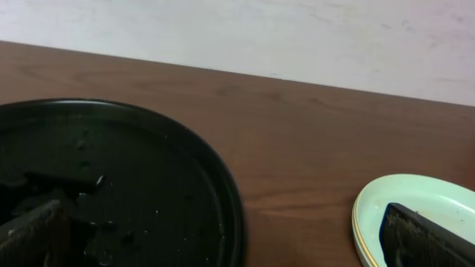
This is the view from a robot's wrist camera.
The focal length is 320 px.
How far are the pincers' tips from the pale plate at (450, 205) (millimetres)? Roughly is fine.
359
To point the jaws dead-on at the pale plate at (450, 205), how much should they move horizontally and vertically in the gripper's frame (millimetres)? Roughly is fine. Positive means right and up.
(250, -161)
